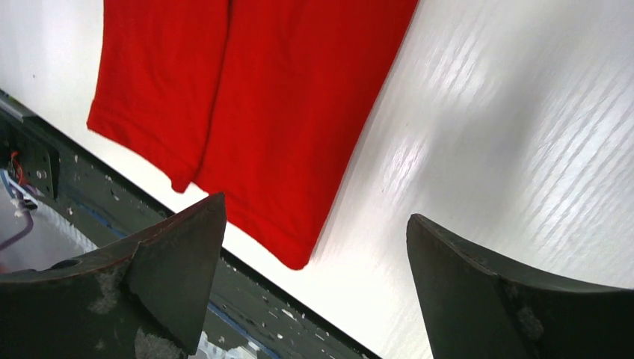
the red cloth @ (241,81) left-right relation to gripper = Left
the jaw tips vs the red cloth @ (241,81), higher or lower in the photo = Lower
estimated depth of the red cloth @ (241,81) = 8.2 inches
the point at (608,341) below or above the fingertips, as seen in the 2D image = Below
